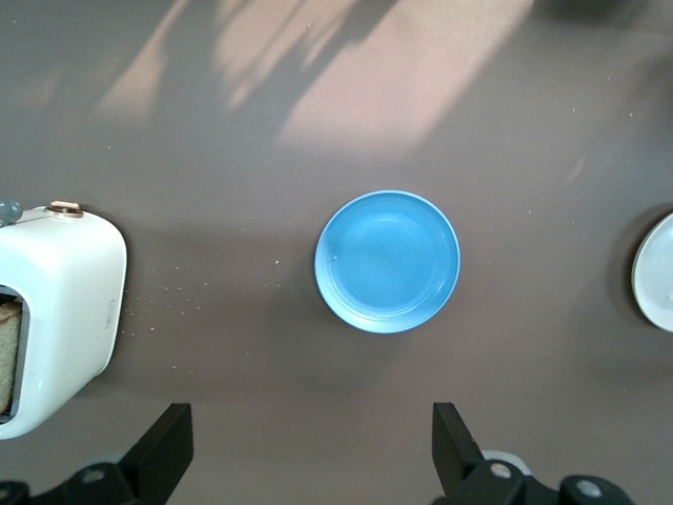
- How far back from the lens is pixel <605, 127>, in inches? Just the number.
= 22.3
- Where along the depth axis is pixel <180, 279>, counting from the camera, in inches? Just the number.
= 22.0
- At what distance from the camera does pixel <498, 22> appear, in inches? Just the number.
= 20.8
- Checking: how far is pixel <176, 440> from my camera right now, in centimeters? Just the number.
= 13.5
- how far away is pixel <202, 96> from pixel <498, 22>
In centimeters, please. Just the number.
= 39.7
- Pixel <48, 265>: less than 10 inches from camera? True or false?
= False.
